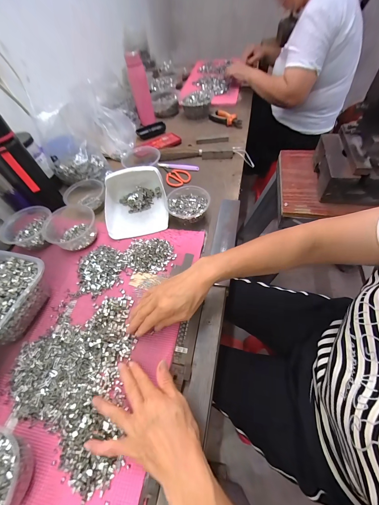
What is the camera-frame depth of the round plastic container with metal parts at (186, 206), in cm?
53.1
